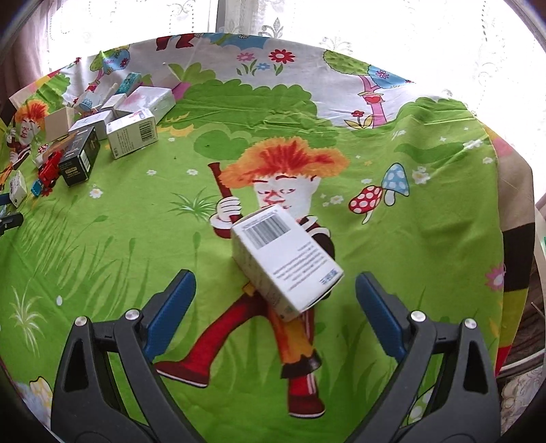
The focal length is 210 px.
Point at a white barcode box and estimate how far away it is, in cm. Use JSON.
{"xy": [285, 257], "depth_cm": 12.3}
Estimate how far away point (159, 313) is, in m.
0.07
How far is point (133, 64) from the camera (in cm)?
29.3
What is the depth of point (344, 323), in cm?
13.2
